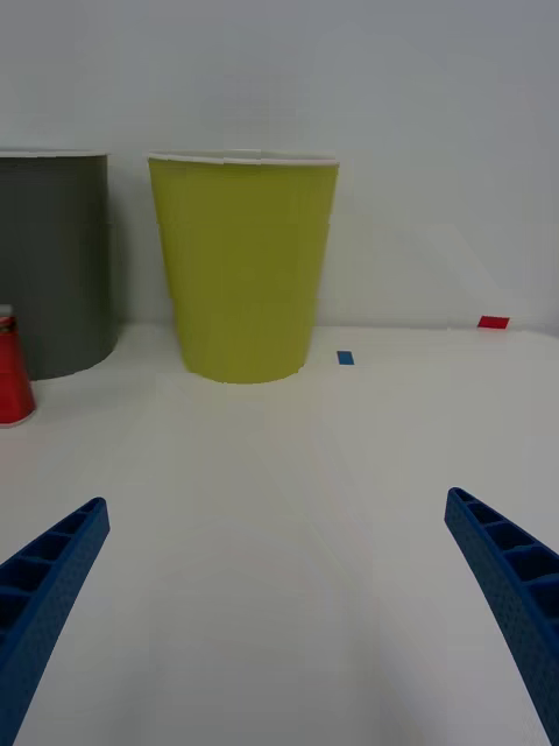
Which side edge of the image is the gray bin near [52, 268] close to, left or right? left
Suppose a robot drags the gray bin near [52, 268] a little to the right. Relative to the image, is that away from the centre or toward the centre? toward the centre
